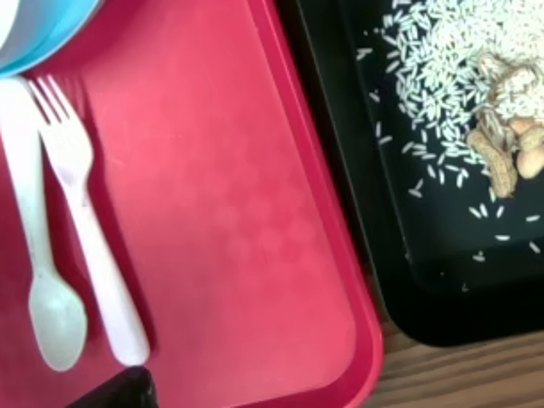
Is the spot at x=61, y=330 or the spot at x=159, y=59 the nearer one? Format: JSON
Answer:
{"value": "spot at x=159, y=59"}
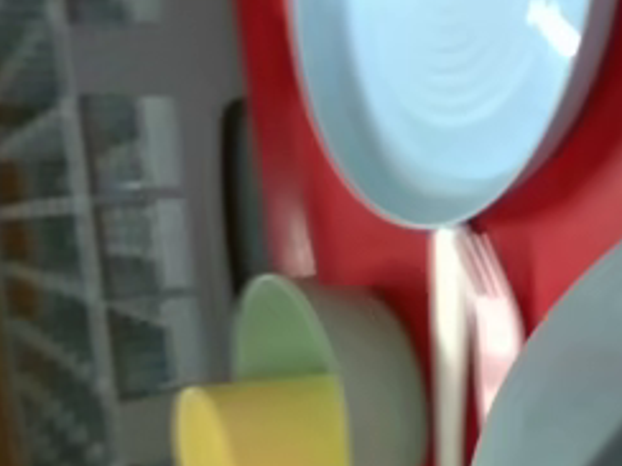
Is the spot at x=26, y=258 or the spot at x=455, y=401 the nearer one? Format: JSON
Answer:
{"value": "spot at x=455, y=401"}
